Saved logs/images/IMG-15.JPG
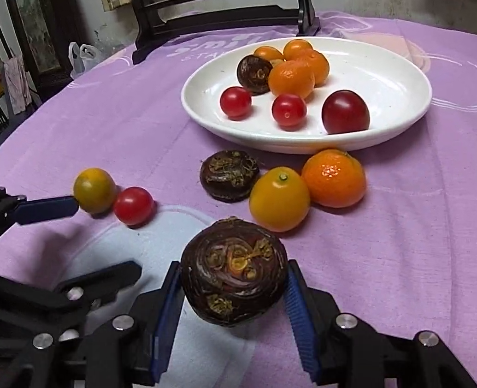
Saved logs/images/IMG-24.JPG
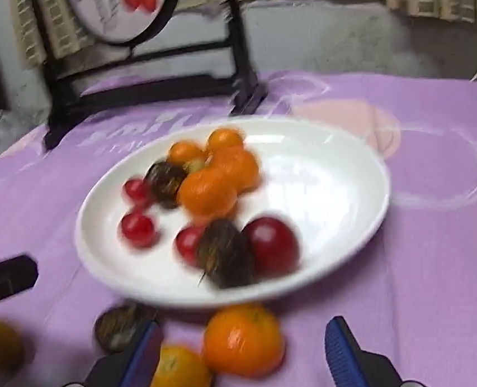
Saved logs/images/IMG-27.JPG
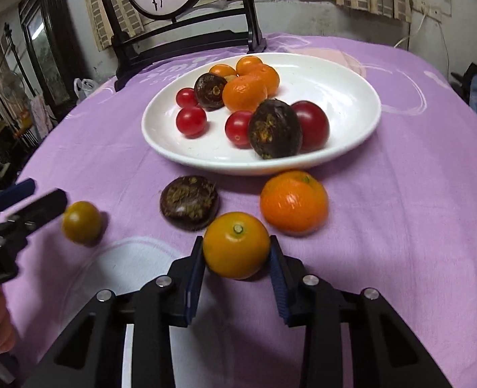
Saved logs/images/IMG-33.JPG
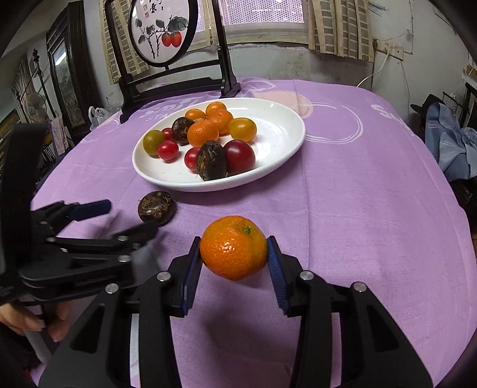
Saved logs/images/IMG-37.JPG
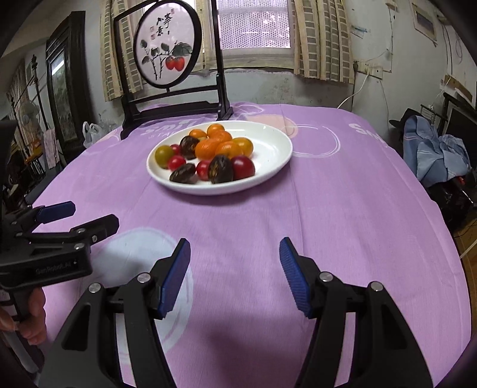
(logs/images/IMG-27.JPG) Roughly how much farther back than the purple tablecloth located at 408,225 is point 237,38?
22.5 centimeters
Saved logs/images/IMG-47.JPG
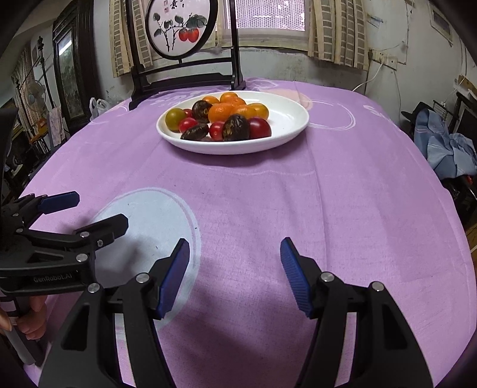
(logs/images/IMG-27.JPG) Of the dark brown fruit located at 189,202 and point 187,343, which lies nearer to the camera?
point 187,343
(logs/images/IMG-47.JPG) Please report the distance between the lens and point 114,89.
112.9 centimeters
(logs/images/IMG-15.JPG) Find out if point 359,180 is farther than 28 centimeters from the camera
no
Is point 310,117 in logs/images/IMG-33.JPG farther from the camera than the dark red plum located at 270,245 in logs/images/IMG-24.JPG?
yes
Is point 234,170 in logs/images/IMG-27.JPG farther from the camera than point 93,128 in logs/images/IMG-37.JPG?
no
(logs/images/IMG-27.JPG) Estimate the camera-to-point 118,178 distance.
19.1 centimeters
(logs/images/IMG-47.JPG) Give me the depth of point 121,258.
14.5 centimeters
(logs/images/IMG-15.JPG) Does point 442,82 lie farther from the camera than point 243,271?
yes
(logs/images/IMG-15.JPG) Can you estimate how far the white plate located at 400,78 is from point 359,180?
18.1 centimeters
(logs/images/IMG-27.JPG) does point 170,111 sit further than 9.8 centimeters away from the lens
yes
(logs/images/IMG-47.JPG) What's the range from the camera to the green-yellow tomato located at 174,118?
27.1 centimeters
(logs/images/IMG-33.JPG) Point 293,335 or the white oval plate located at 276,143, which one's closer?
point 293,335
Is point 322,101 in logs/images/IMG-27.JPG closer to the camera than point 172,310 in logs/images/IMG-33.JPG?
no
